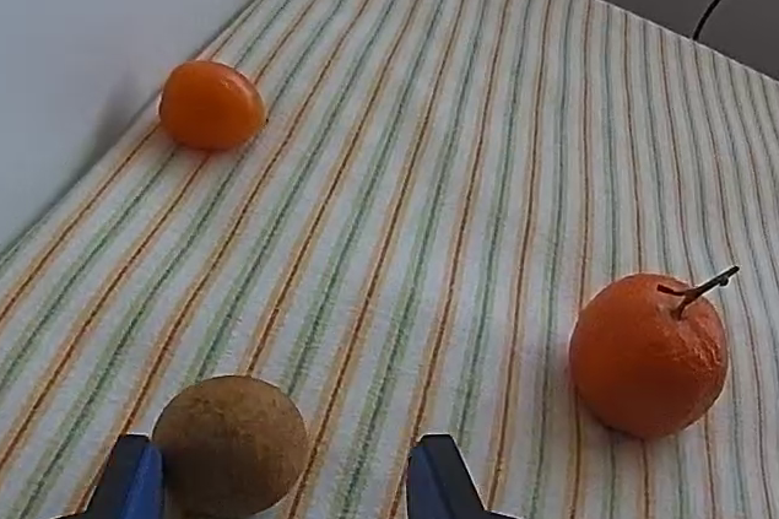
If the image were rotated 180 degrees, which side would the tiny orange fruit @ (209, 107) be on, left or right?
Right
Were the tiny orange fruit @ (209, 107) exchanged with an item placed at the very middle of the picture, in which direction, right or left, would the tiny orange fruit @ (209, 107) be carried?
Right
